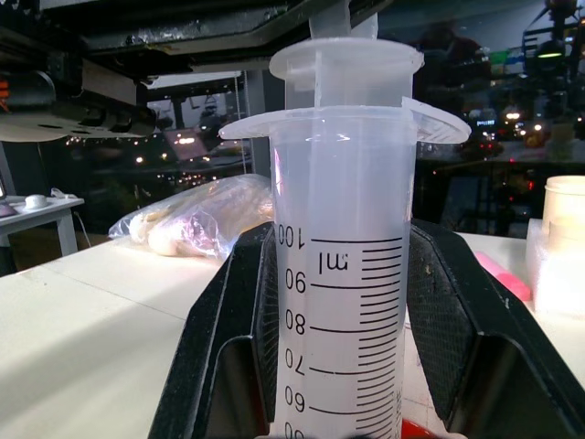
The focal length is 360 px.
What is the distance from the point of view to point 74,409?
276 mm

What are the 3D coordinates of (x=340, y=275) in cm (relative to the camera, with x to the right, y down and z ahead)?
(1.2, 1.2, 8.1)

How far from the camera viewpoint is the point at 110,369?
0.32 metres

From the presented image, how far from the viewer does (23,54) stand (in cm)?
7.9

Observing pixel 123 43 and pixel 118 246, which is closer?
pixel 123 43

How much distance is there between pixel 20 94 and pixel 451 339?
0.10 metres

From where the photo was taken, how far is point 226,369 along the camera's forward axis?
0.06 metres

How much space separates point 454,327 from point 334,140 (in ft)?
0.14

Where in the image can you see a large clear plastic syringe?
(339, 273)

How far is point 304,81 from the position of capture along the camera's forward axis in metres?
0.08

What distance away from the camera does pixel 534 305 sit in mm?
354

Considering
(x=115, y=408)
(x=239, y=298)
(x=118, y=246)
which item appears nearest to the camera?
(x=239, y=298)

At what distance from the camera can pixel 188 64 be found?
0.315ft

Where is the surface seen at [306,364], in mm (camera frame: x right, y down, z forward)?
(5, 35, 88)

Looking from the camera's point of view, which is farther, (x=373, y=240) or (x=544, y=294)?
(x=544, y=294)

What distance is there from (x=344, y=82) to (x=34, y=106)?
0.234 feet

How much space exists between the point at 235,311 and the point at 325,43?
59 millimetres

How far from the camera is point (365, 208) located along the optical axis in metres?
0.08
